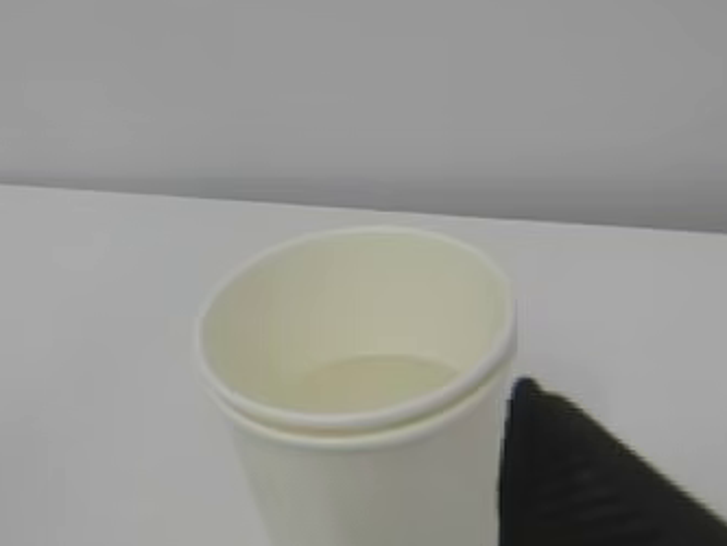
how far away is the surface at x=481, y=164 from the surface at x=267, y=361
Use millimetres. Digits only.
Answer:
216
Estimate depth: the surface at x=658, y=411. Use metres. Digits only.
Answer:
0.341
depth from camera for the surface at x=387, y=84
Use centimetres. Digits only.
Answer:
45.1
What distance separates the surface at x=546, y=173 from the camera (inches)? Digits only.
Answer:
17.8
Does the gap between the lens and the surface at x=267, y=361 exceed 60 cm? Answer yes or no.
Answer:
No.
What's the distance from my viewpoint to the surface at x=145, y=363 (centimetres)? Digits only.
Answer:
39.0
